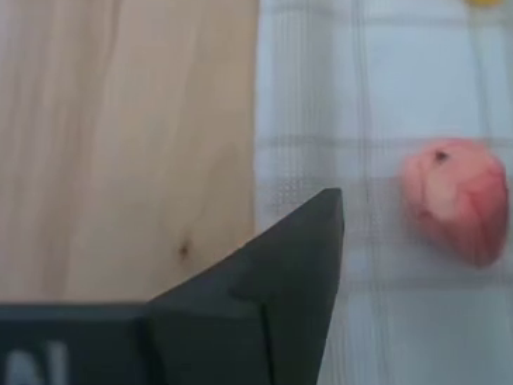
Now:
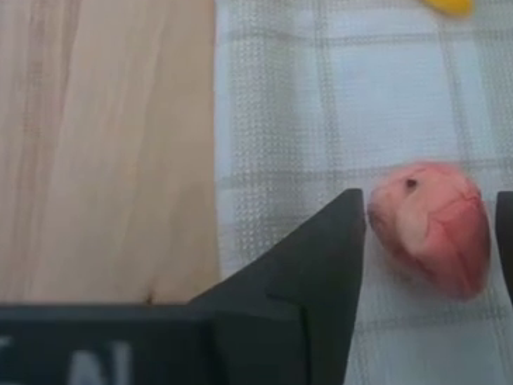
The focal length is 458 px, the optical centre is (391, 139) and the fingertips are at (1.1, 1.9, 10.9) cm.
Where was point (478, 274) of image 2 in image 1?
[496, 245]
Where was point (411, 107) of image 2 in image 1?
[439, 86]
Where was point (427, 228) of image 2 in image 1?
[455, 196]
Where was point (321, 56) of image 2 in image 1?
[356, 34]
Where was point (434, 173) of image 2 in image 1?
[462, 148]
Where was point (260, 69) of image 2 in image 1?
[300, 42]
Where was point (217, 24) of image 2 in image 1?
out of view
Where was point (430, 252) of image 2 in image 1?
[455, 219]
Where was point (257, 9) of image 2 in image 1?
out of view
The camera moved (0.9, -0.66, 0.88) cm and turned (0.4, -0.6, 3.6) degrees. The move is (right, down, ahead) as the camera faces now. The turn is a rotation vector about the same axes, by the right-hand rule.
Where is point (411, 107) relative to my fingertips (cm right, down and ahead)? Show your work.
In image 1: (439, 86)
Lens distortion: small
Without the rotation = (439, 86) rotated by (-0.4, 0.6, -3.6) degrees = (440, 86)
Parallax in x = 440 - 411 = 29 px
Pixels from centre = 440 - 391 = 49 px
Depth = (focal length * move right - pixels from centre * move ahead) / parallax = (458 * 0.9 - 49 * 0.88) / 29 = (412.2 - 43.12) / 29 = 369.08 / 29 = 12.7 cm
Right of the camera = (x - centre x) * depth / focal length = (411 - 391) * 12.7 / 458 = 0.6 cm
Down from the camera = (y - centre y) * depth / focal length = (107 - 139) * 12.7 / 458 = -0.9 cm
Offset = (right, down, depth) - fingertips = (0.6, -0.9, 12.7) - (1.1, 1.9, 10.9) = (-0.5, -2.8, 1.8) cm
Would closing now pinch that exact spot? no
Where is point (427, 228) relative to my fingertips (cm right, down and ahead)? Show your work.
In image 1: (455, 196)
Lens distortion: small
Without the rotation = (455, 196) rotated by (-0.4, 0.6, -3.6) degrees = (464, 195)
Parallax in x = 464 - 427 = 37 px
Pixels from centre = 464 - 391 = 73 px
Depth = (focal length * move right - pixels from centre * move ahead) / parallax = (458 * 0.9 - 73 * 0.88) / 37 = (412.2 - 64.24) / 37 = 347.96 / 37 = 9.4 cm
Right of the camera = (x - centre x) * depth / focal length = (427 - 391) * 9.4 / 458 = 0.7 cm
Down from the camera = (y - centre y) * depth / focal length = (228 - 139) * 9.4 / 458 = 1.8 cm
Offset = (right, down, depth) - fingertips = (0.7, 1.8, 9.4) - (1.1, 1.9, 10.9) = (-0.4, -0.1, -1.5) cm
Would closing now pinch that exact spot? yes
